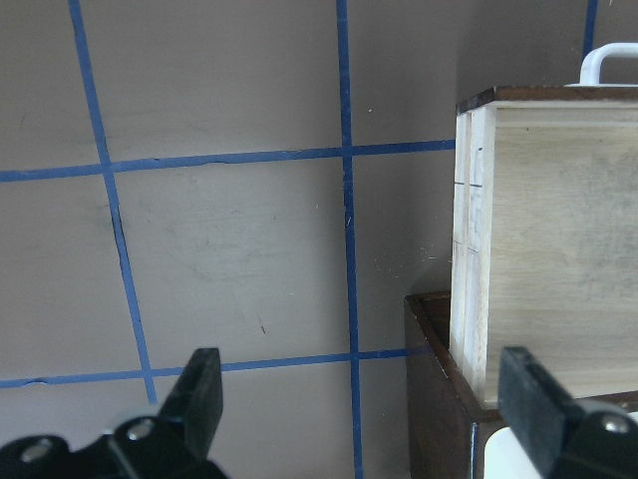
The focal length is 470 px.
- is the camera less than 7.6 in away from point [101, 204]
Reply YES or NO.
- NO
- What is the distance between the camera and point [35, 269]? [inches]
- 19 in
- By how much does the camera's distance to point [329, 235] exceed its distance to point [568, 109]? [inches]
- 6 in
- What's the z-distance of point [490, 400] from the camera? [inches]
- 13 in
- Quick one: point [71, 411] nearer the lens than point [552, 328]? Reply YES or NO.
- NO
